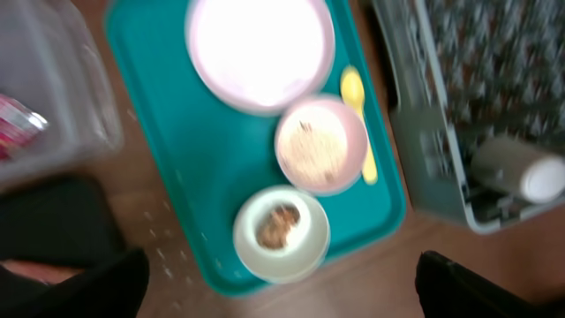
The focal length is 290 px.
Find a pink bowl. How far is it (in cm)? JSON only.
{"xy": [324, 105], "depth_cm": 36.7}
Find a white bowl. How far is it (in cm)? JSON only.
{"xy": [283, 266], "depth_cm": 37.3}
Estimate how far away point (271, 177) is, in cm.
39.3
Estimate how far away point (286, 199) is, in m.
0.38
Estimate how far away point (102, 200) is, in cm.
36.4
